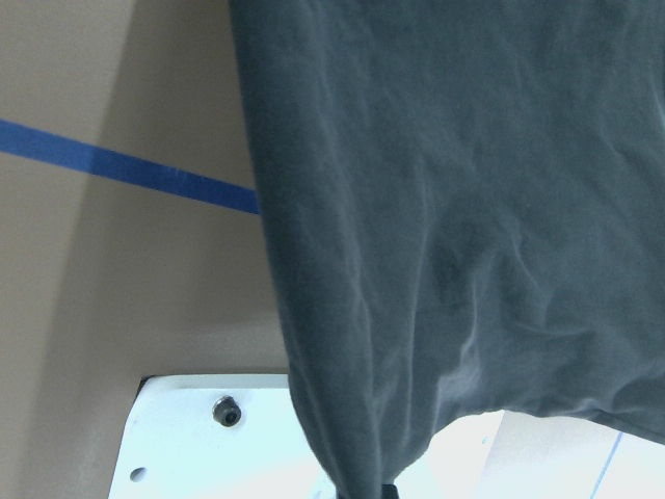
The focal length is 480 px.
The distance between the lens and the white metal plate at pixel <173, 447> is 8.4 inches.
